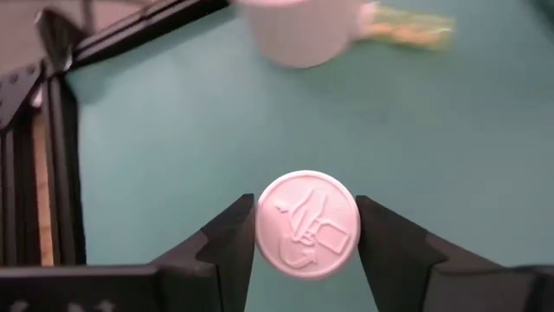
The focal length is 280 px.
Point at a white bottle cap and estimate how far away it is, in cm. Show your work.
Pixel: (307, 224)
Edges: (308, 171), (308, 277)
Apparent size = 277 - 171 = 106 px
Physical size ≈ 3.5 cm
Depth = focal length · physical size / apparent size = 280 · 3.5 / 106 = 9.2 cm
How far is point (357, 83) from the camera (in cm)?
23.5
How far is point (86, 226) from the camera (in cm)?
25.6
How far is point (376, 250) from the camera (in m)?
0.084
